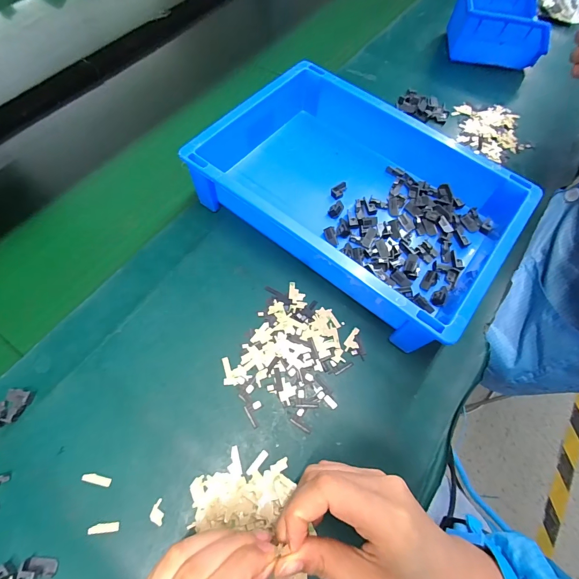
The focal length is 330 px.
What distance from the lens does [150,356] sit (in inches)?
12.17

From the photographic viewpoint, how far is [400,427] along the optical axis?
0.298 meters

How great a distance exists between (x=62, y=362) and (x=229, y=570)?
0.767ft

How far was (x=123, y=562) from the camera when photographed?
247 millimetres

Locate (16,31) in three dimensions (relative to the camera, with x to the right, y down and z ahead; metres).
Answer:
(-0.474, -0.448, 0.579)

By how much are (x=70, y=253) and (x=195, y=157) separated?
16.7 centimetres

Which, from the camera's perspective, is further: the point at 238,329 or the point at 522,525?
the point at 522,525

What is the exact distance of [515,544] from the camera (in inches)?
9.50

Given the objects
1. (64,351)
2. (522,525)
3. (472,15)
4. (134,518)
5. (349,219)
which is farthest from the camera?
(522,525)

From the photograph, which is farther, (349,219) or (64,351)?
(349,219)

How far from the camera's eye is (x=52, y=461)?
267 mm

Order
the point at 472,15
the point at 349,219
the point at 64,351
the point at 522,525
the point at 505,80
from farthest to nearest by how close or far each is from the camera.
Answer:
the point at 522,525 → the point at 505,80 → the point at 472,15 → the point at 349,219 → the point at 64,351

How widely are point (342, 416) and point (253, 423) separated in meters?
0.079

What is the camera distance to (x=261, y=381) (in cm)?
30.6

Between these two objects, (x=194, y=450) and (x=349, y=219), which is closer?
(x=194, y=450)

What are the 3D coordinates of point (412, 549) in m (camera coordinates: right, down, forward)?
(0.067, 0.142, 0.182)

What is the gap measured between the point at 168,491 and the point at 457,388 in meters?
0.266

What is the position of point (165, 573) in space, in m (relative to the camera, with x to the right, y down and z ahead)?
(-0.066, 0.152, 0.178)

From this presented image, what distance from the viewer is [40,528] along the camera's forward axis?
9.87 inches

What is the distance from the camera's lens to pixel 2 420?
273 millimetres

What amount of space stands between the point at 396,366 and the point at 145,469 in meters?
0.238

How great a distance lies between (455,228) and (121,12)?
77.3 cm

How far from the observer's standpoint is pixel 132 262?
0.349 m
